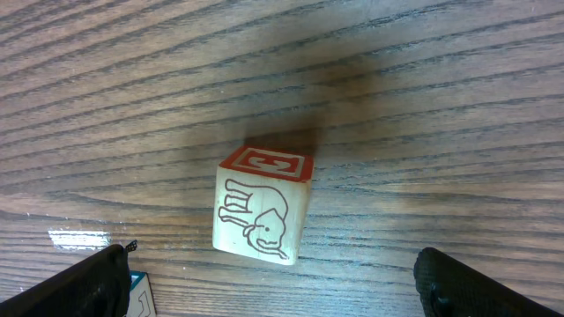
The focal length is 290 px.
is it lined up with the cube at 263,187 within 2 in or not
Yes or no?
Yes
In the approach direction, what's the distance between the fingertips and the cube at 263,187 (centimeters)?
Around 0.5 cm to go.
